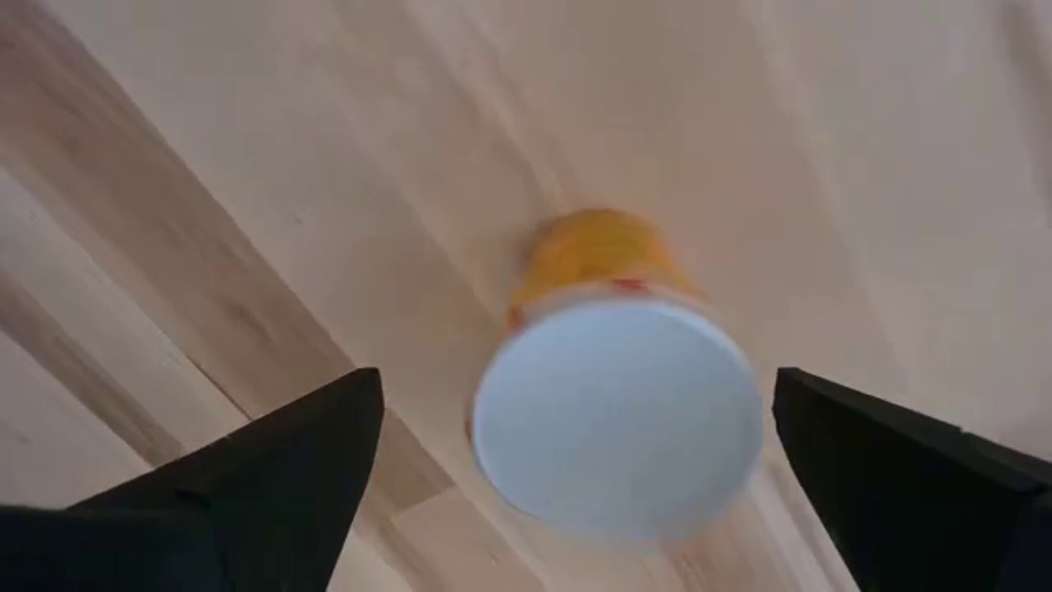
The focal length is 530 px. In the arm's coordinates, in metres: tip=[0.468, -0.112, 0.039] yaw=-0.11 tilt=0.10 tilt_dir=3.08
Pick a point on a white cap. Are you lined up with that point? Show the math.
White cap: pixel (618, 425)
Going straight down, the gripper lands at: (584, 388)
Gap right in the image ≈ 0.005 m
Gap up in the image ≈ 0.006 m (as if seen from straight overhead; perspective puts the point's pixel below the landing spot)
Image right, in the arm's axes = (cos(yaw), sin(yaw)) = (cos(-0.11), sin(-0.11)) = (0.994, -0.110)
Image up, in the arm's axes = (-sin(yaw), cos(yaw)) = (0.110, 0.994)
Move = gap right × image right + gap up × image up = 0.005 × (0.994, -0.110) + 0.006 × (0.110, 0.994) = (0.006, 0.005) m
New position = tip + move = (0.468, -0.112) + (0.006, 0.005) = (0.474, -0.107) m
Length of the move = √(0.006² + 0.005²) = 0.008 m
Lined up (within 0.02 m)? 0.008 < 0.02, so yes
